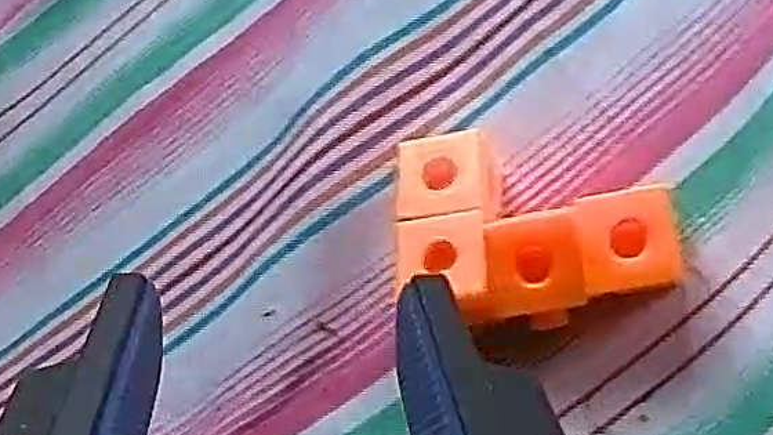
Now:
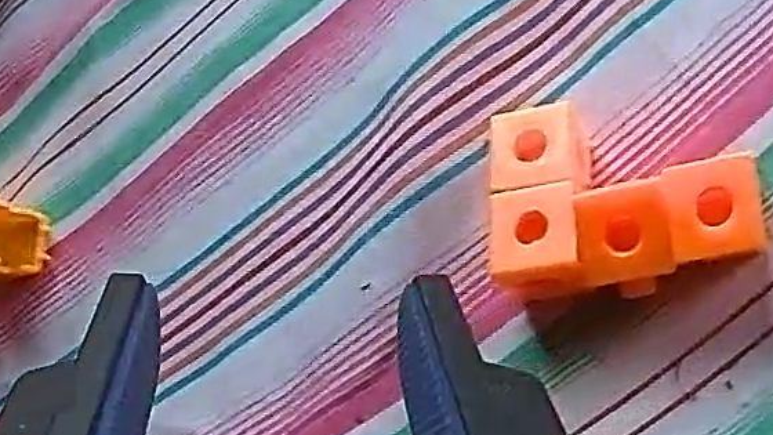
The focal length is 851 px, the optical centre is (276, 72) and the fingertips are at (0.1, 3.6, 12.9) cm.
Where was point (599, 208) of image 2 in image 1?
[509, 238]
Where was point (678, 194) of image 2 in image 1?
[591, 225]
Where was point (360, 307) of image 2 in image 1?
[263, 334]
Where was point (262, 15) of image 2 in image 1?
[170, 34]
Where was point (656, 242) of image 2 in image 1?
[568, 273]
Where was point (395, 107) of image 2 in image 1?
[302, 130]
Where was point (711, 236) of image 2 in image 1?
[625, 268]
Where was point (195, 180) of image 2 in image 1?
[98, 200]
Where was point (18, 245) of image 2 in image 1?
out of view
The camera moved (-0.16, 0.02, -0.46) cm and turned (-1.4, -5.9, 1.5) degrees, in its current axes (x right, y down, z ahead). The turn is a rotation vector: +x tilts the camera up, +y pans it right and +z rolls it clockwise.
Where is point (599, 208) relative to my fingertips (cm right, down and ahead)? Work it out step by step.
Same point in image 1: (509, 238)
Lens distortion: too large to triangulate
Depth by eye ≈ 16.5 cm
Right of the camera ≈ 6.6 cm
Down from the camera ≈ 2.8 cm
Offset = (right, down, depth) - fingertips = (6.6, 2.8, 16.5) - (0.1, 3.6, 12.9) = (6.5, -0.8, 3.6) cm
Between the fingers? no
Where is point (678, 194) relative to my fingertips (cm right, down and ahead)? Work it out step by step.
Same point in image 1: (591, 225)
Lens distortion: too large to triangulate
Depth by eye ≈ 15.5 cm
Right of the camera ≈ 8.0 cm
Down from the camera ≈ 2.4 cm
Offset = (right, down, depth) - fingertips = (8.0, 2.4, 15.5) - (0.1, 3.6, 12.9) = (7.9, -1.2, 2.6) cm
Between the fingers? no
